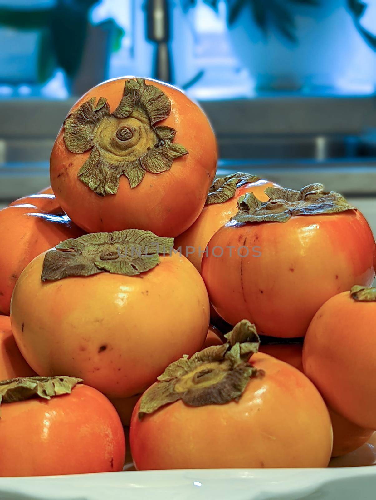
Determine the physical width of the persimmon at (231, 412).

around 6.9 cm

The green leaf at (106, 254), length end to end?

around 5.4 cm

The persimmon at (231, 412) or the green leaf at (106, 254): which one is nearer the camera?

the persimmon

